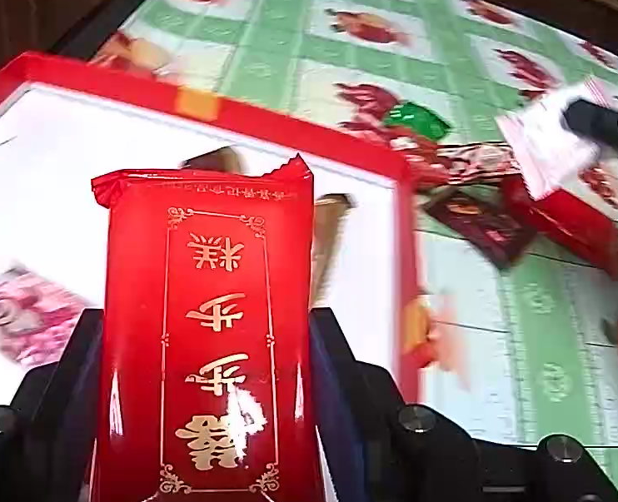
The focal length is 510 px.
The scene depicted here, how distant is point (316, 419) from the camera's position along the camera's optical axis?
10.4 cm

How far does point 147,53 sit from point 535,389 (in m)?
0.372

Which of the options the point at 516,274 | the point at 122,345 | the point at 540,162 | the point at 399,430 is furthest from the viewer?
the point at 516,274

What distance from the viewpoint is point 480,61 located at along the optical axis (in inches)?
20.86

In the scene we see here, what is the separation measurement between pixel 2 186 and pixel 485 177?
0.313 metres

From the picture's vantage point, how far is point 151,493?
94 mm

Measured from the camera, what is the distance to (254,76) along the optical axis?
395 millimetres

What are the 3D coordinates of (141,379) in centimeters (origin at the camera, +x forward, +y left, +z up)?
(10.3, 3.4, -2.8)

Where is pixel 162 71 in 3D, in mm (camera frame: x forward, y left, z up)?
(372, 112, 140)

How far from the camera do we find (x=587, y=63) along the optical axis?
0.645 m

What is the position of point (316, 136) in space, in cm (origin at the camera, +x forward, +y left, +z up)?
(30.8, -0.5, 6.9)

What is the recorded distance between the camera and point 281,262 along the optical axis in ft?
0.409

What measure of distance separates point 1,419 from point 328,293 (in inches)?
7.64

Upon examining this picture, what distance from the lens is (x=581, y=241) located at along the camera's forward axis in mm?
325

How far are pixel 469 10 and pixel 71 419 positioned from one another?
2.427ft

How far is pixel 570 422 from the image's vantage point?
23.7cm

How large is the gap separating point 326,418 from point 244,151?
23.6 centimetres

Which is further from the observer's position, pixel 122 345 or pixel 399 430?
pixel 122 345

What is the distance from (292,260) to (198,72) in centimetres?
30.3

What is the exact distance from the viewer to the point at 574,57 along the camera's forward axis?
2.125 ft

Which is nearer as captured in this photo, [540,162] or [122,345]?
[122,345]

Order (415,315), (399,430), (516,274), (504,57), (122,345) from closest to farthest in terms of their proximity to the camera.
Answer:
(399,430) < (122,345) < (415,315) < (516,274) < (504,57)

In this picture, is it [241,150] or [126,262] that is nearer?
[126,262]
